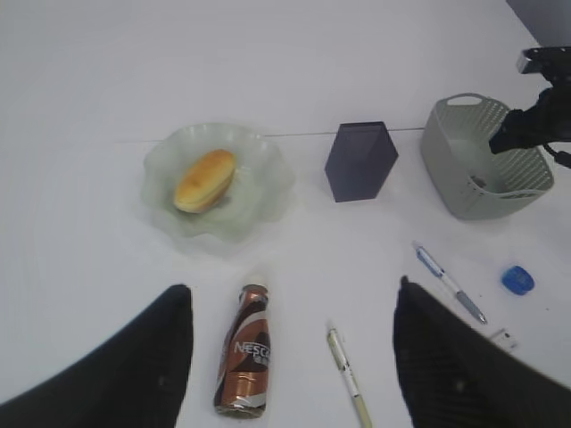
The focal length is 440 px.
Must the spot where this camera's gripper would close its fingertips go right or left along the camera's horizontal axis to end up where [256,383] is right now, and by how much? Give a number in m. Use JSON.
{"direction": "left", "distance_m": 0.034}

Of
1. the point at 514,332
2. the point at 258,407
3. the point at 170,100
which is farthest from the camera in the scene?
the point at 170,100

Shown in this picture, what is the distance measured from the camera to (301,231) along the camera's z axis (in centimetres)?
66.6

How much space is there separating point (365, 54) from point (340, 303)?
22.44 inches

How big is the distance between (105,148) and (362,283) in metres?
0.45

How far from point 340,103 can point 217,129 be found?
0.888 feet

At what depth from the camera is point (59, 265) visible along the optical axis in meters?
0.58

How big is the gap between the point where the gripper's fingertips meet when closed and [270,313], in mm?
480

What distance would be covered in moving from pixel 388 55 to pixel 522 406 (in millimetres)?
966

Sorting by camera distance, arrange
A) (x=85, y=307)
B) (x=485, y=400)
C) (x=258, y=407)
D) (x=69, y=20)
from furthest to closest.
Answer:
(x=69, y=20) > (x=85, y=307) > (x=258, y=407) > (x=485, y=400)

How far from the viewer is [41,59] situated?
79.0 centimetres

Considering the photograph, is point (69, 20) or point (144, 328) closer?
point (144, 328)

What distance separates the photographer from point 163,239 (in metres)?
0.62

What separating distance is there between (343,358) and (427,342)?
19.41 inches

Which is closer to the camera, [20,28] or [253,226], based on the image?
[253,226]

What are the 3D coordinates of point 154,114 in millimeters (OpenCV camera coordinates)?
(-225, -145, 755)

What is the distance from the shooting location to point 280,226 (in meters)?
0.66

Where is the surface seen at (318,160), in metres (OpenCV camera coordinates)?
(0.057, -0.068, 0.754)

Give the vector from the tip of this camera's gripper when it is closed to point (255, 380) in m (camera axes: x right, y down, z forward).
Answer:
(-0.035, 0.166, 0.361)

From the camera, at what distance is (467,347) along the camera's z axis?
0.09 m

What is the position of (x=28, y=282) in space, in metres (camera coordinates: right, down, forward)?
(-0.324, 0.105, 0.560)

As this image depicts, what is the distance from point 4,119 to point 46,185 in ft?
0.51

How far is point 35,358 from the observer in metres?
0.51

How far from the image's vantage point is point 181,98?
0.79 metres

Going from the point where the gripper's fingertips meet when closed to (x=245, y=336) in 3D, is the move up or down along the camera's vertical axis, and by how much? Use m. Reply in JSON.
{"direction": "down", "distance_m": 0.127}

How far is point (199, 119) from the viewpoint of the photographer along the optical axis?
2.507ft

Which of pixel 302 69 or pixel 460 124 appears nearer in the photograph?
pixel 460 124
